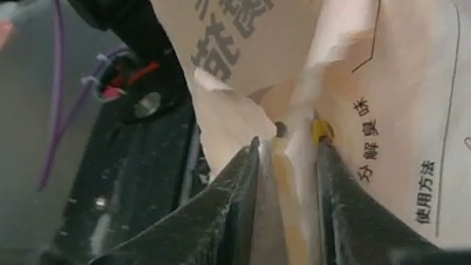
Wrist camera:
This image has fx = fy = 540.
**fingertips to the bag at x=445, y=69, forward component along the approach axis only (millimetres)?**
24 millimetres

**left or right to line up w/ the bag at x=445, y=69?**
Right

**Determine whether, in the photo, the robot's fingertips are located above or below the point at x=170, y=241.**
Above

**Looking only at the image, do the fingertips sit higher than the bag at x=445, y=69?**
No

